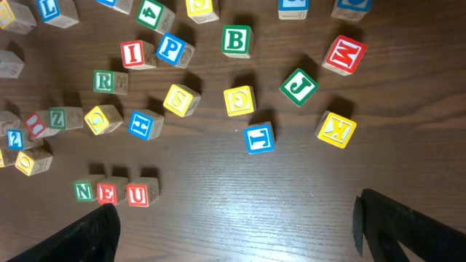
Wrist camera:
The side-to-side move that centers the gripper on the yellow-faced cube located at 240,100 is 1.0 cm right.
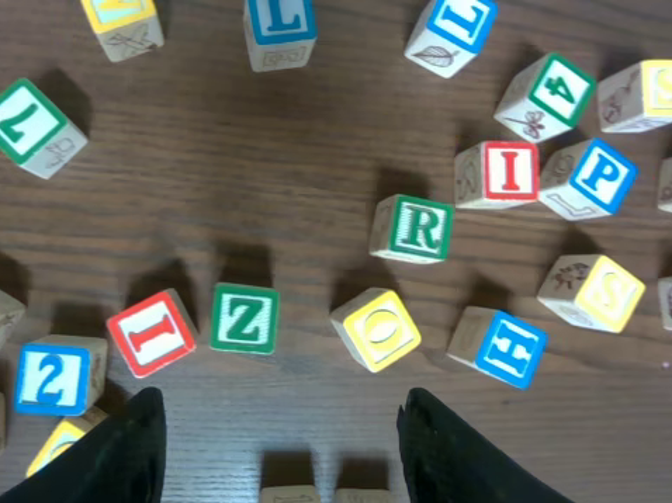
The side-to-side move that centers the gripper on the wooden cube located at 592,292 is 15.9 cm right.
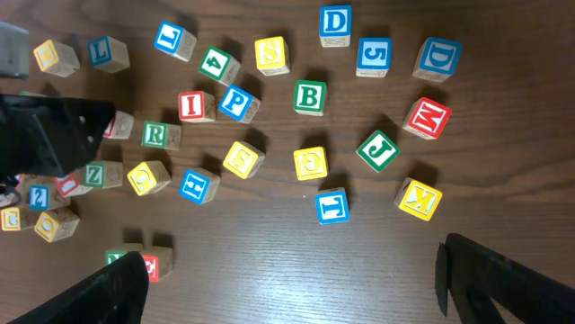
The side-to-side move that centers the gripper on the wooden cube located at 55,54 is 28.2 cm left.
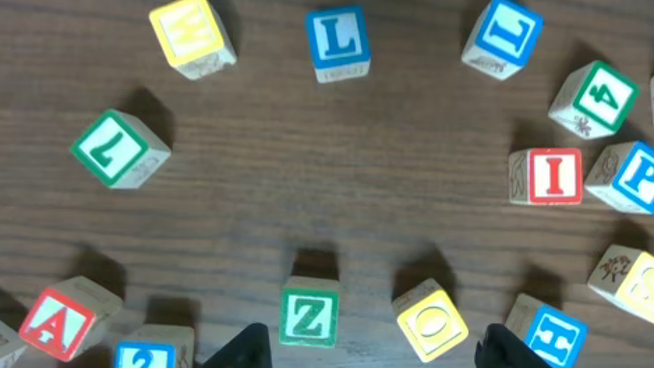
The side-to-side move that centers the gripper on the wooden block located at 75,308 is 14.9 cm left.
